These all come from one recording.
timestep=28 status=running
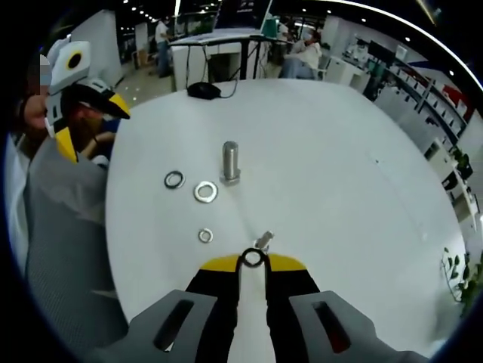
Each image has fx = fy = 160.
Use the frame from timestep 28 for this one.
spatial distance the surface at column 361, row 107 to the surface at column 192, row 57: 73 in
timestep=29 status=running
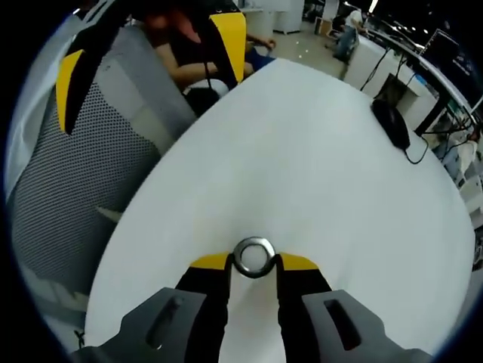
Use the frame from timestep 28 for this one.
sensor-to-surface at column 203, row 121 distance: 13 in
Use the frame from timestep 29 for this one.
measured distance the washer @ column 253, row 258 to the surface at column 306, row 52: 133 in
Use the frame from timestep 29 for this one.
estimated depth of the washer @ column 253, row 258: 5 in
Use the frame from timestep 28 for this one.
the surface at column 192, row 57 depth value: 54 in
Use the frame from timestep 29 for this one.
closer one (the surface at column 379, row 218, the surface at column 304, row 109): the surface at column 379, row 218
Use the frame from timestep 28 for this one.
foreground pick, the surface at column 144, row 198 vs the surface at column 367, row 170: the surface at column 144, row 198
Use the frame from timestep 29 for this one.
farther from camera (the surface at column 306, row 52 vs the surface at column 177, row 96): the surface at column 306, row 52
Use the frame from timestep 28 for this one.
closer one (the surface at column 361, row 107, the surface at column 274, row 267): the surface at column 274, row 267
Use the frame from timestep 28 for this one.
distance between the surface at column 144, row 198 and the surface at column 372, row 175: 18 in
